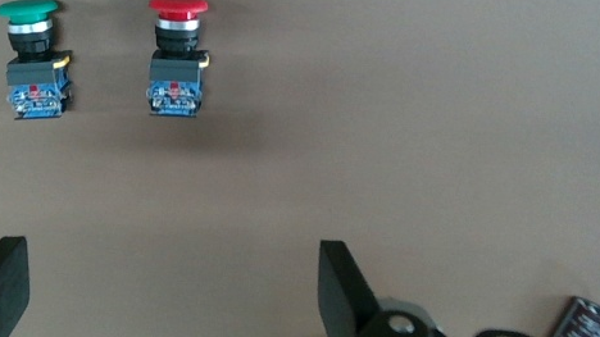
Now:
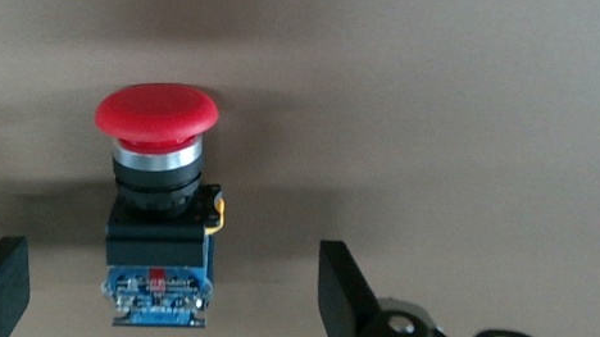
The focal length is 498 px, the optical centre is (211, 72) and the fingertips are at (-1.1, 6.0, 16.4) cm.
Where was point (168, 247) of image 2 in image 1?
[180, 70]
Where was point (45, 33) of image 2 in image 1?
out of view
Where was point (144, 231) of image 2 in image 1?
[169, 62]
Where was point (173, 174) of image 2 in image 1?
[185, 33]
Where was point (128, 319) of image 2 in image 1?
[159, 111]
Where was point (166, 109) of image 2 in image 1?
[182, 1]
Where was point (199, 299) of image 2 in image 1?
[194, 101]
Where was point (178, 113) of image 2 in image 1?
[190, 2]
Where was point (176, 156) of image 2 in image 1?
[186, 24]
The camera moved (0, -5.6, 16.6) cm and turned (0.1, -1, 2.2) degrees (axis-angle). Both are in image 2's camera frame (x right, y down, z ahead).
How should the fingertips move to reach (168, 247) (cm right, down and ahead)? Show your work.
Same point in image 1: (180, 70)
Lens distortion: small
Corrected for the turn = (180, 70) rotated by (-0.1, 1, -2.2) degrees = (189, 72)
Disparity in y = 72 - 247 = -175 px
Pixels from centre = 72 - 72 = 0 px
Depth = (focal length * move down - pixels from centre * move ahead) / disparity = (498 * (-5.6) - 0 * 16.6) / (-175) = (-2788.8 - 0) / (-175) = -2788.8 / (-175) = 15.9 cm
Right of the camera = (x - centre x) * depth / focal length = (168 - 211) * 15.9 / 498 = -1.4 cm
Down from the camera = (y - centre y) * depth / focal length = (247 - 72) * 15.9 / 498 = 5.6 cm
Offset = (right, down, depth) - fingertips = (-1.4, 5.6, 15.9) - (-1.1, 6.0, 16.4) = (-0.3, -0.4, -0.5) cm
Between the fingers? yes
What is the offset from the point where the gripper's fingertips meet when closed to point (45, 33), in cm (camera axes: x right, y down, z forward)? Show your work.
Same point in image 1: out of view, so can't triangulate
Estimated depth: about 17.4 cm
Right of the camera = (x - centre x) * depth / focal length = (45 - 211) * 17.4 / 498 = -5.8 cm
Down from the camera = (y - centre y) * depth / focal length = (33 - 72) * 17.4 / 498 = -1.4 cm
Offset = (right, down, depth) - fingertips = (-5.8, -1.4, 17.4) - (-1.1, 6.0, 16.4) = (-4.7, -7.4, 1.0) cm
Between the fingers? no
